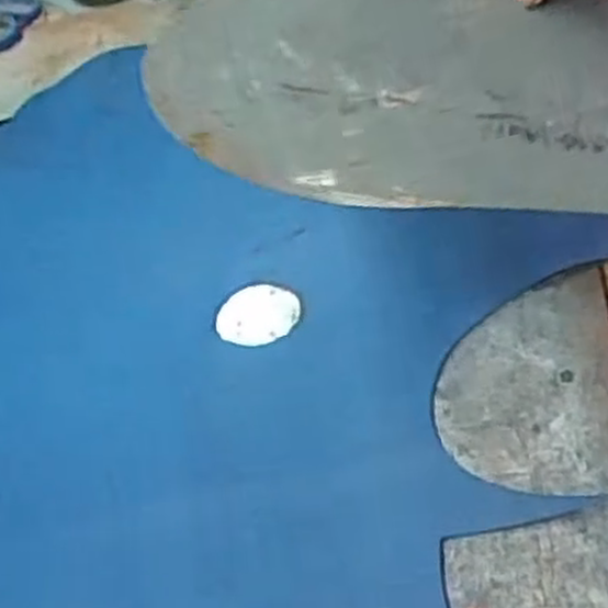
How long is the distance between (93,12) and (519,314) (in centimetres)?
47.8

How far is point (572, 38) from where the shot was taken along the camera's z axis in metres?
0.495

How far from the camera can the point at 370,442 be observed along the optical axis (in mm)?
502

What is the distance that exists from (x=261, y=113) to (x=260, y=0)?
68 mm

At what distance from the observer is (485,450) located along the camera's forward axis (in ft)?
1.593

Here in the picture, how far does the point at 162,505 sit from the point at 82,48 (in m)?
0.426

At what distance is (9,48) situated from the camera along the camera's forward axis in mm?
747

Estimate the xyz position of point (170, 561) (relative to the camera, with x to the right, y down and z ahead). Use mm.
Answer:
(-72, 139, 479)

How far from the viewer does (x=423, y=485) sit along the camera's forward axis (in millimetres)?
482

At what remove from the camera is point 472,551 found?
0.458 m

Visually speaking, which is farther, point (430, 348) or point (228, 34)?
point (430, 348)

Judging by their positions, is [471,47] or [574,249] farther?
[574,249]

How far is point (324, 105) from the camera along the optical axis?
415mm

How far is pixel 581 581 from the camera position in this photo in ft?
1.447

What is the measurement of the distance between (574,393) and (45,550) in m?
0.307

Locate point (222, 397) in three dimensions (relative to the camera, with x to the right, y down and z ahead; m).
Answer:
(-0.050, 0.057, 0.538)

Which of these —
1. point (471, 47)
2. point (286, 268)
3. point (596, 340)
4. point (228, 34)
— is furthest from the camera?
point (286, 268)

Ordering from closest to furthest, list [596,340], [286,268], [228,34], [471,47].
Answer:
[228,34], [471,47], [596,340], [286,268]

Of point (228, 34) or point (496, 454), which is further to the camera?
point (496, 454)

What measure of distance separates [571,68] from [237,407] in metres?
0.270

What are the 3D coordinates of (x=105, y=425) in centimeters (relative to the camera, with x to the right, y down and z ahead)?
(-12.2, 7.5, 54.1)

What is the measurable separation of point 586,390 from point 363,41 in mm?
225

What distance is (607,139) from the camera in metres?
0.462
